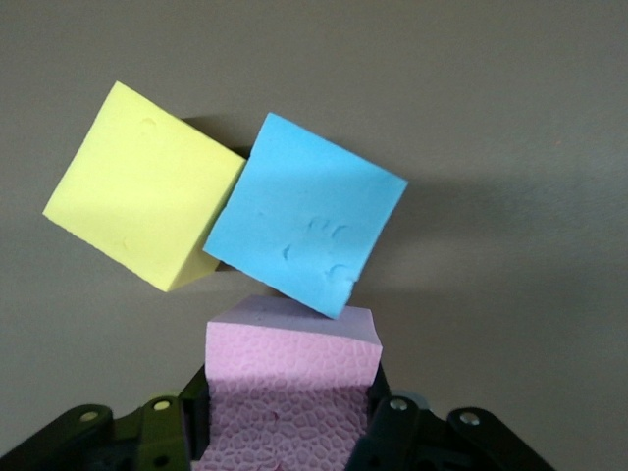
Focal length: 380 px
At what distance from the camera does point <549, 15> appear, in cm? Return JSON.
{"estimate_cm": 19}
From the camera's point of view, which is nearer: point <552, 381> or point <344, 225>? Return JSON.
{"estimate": "point <344, 225>"}
What is the Euclidean distance between point <552, 381> and point <315, 50>, in cm? Return JSON.
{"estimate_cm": 22}
Find the real distance, not the image one, between point <185, 221> and point <344, 225>. (Unit: cm) Return JSON.
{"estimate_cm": 6}
Tell me the distance from the viewpoint to point <185, 221>. (Unit: cm) Return JSON.
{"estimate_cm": 15}
For this image, determine the depth of point <315, 50>. (Unit: cm) Return JSON.
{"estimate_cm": 20}
Point <10, 339> and point <549, 15>: distance, in cm? Return JSON.
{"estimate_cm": 35}
